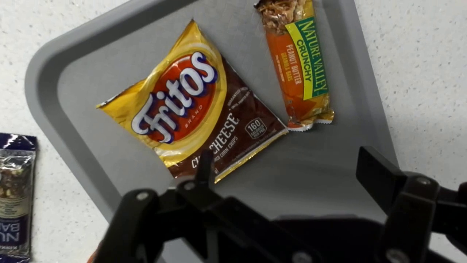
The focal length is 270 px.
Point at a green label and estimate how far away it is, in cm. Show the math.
Position in the image: (302, 29)
Opposite edges: (299, 21), (317, 96)
Apparent span = sqrt((317 - 299)^2 + (96 - 21)^2) = 77 px
Actual span ≈ 6.5 cm
Depth = focal length * actual span / apparent span = 270 * 6.5 / 77 = 22.8 cm
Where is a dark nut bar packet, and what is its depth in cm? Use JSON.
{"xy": [18, 145], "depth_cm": 26.8}
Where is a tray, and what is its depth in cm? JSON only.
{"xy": [296, 181], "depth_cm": 29.5}
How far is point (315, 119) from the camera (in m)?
0.257
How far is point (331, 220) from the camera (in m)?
0.092
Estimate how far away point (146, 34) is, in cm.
24.3
